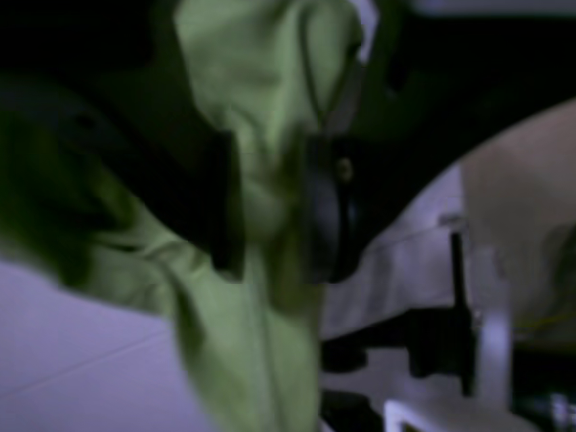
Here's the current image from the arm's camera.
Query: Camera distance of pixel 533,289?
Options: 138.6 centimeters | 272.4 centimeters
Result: 138.6 centimeters
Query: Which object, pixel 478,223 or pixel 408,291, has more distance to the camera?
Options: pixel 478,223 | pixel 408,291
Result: pixel 478,223
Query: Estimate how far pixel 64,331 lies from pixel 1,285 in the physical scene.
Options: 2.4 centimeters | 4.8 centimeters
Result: 4.8 centimeters
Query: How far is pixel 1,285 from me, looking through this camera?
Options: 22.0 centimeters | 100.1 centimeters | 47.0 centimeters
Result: 22.0 centimeters
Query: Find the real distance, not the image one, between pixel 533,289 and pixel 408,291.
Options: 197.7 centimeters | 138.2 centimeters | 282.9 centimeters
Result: 138.2 centimeters
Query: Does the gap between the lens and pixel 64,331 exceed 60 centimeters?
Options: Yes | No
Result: No
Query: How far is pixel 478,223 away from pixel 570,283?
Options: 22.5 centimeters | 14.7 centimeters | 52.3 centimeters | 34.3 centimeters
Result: 52.3 centimeters
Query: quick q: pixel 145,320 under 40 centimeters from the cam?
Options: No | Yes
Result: Yes
